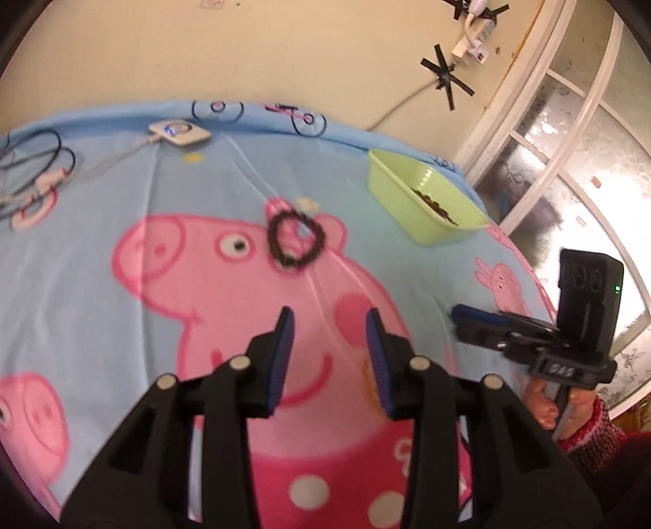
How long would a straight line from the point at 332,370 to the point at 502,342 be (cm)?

12.6

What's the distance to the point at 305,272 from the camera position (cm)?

20.4

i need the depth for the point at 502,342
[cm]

14.4

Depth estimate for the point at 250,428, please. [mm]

110

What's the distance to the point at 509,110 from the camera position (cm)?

51.7

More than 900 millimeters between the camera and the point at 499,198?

no

